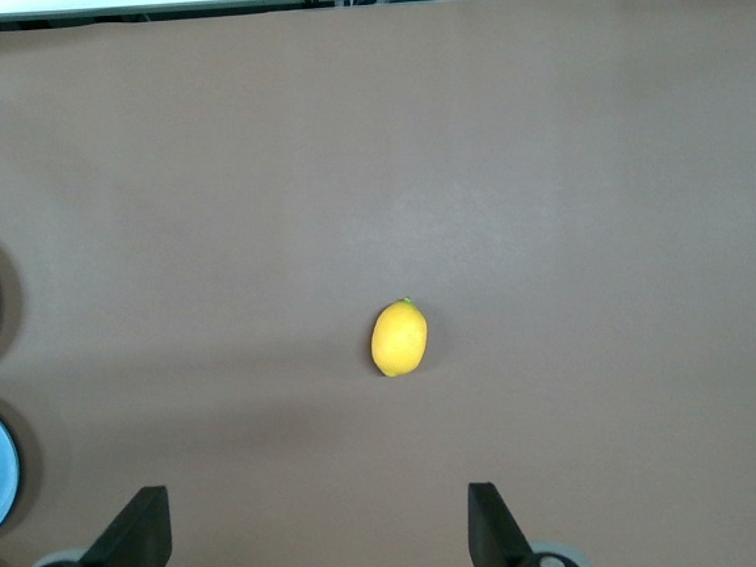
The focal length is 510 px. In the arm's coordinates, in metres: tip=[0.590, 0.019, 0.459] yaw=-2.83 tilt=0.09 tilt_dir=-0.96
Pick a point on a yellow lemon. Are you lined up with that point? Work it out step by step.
Yellow lemon: at (398, 340)
Where the gripper would land: (351, 344)
Error right in the image ≈ 0.054 m
Error up in the image ≈ 0.010 m
Image right, in the arm's axes = (cos(yaw), sin(yaw)) = (cos(-2.83), sin(-2.83)) = (-0.952, -0.307)
Image up, in the arm's axes = (-sin(yaw), cos(yaw)) = (0.307, -0.952)
Move = error right × image right + error up × image up = 0.054 × (-0.952, -0.307) + 0.010 × (0.307, -0.952) = (-0.048, -0.026) m
Target = tip + move = (0.590, 0.019) + (-0.048, -0.026) = (0.542, -0.007) m
Distance to move = √((-0.048)² + (-0.026)²) = 0.055 m
Lined up (within 0.02 m)? 0.055 ≥ 0.02, so no
